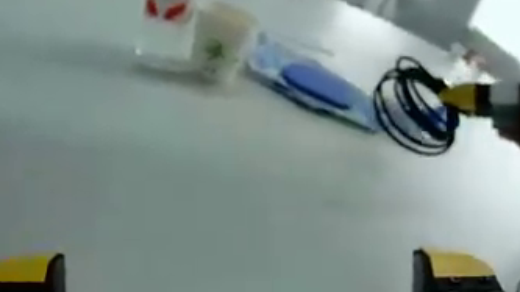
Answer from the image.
**Question:** To drag the paper cup away from the blue disc, should I pull it leftward in the picture?
**Answer:** Yes

**Question:** Which is horizontally closer to the image's left edge, the blue disc or the paper cup?
**Answer:** The paper cup

